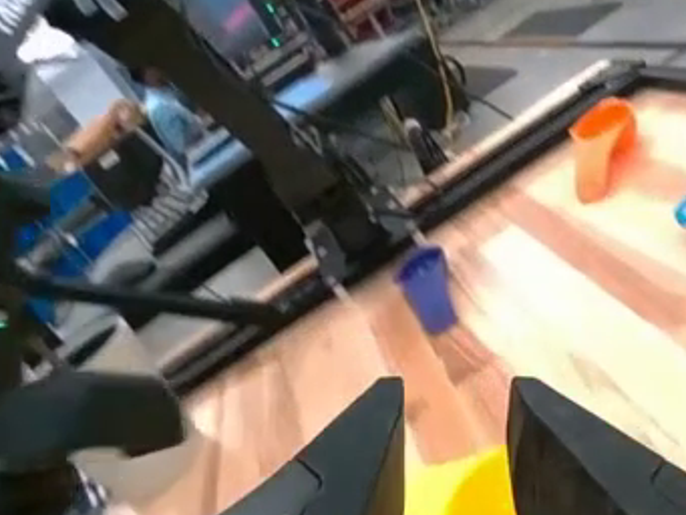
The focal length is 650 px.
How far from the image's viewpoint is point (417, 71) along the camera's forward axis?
3.672 feet

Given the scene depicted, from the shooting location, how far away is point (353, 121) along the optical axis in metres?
1.097

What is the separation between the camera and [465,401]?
0.459 metres

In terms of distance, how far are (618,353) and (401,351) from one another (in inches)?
8.22

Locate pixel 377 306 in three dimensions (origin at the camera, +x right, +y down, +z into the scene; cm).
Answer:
(3.6, 5.1, 67.3)

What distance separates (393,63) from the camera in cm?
109.2

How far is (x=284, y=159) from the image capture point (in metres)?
0.666

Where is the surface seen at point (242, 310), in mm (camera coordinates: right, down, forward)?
(-113, 62, 757)

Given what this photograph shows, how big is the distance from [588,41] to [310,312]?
408.2 cm

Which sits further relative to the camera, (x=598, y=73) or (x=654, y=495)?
(x=598, y=73)

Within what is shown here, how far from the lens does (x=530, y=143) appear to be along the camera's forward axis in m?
0.759

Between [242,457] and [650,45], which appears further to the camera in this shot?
[650,45]

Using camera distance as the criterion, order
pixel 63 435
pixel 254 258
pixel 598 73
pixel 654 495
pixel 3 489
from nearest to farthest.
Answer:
1. pixel 654 495
2. pixel 63 435
3. pixel 3 489
4. pixel 598 73
5. pixel 254 258

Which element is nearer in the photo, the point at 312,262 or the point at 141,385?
the point at 141,385

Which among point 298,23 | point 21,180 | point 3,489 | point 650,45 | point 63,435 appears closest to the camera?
point 63,435

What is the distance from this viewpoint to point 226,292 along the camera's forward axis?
1.111 meters

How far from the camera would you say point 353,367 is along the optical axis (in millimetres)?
599

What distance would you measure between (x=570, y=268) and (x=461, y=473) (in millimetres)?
249

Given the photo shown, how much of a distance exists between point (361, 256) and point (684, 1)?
12.961 feet

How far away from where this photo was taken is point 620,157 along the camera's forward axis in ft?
2.062

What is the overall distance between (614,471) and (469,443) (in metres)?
0.368

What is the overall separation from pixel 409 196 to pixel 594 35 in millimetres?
4002

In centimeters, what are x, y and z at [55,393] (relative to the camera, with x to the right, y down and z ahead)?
(-9.5, 4.5, 22.2)
